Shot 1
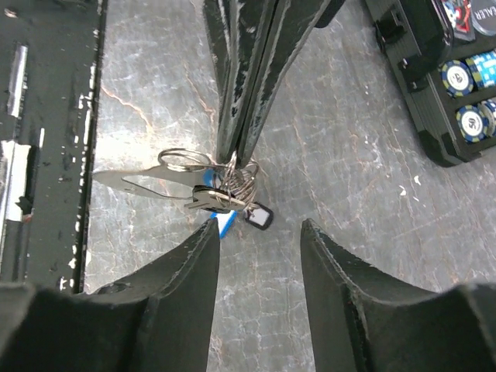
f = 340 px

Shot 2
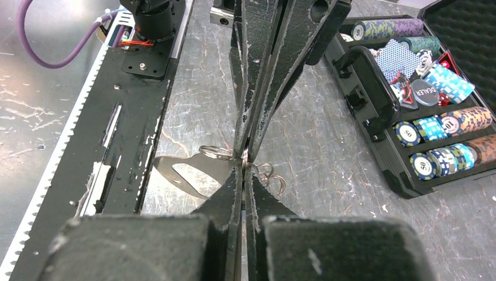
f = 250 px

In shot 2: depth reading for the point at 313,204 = 14 inches
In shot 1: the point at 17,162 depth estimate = 12 inches
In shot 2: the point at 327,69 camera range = 19 inches
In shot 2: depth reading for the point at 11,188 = 13 inches
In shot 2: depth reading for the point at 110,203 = 13 inches
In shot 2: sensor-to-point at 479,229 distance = 15 inches
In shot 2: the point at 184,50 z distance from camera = 18 inches
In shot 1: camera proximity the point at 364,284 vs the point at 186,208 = The point at 364,284
